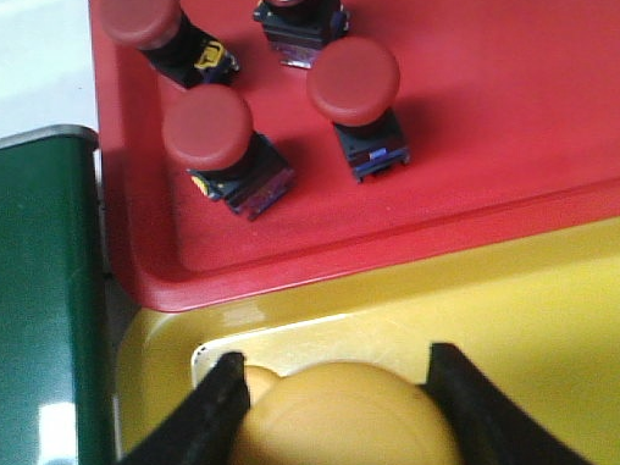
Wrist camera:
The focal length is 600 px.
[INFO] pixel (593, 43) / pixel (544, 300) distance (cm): 13.7
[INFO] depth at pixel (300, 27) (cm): 30.2
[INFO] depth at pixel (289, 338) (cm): 29.6
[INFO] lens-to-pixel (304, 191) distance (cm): 31.2
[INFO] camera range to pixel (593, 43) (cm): 30.7
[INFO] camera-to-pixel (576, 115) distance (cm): 29.7
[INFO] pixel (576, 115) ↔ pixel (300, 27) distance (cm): 14.5
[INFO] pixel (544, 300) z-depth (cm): 27.9
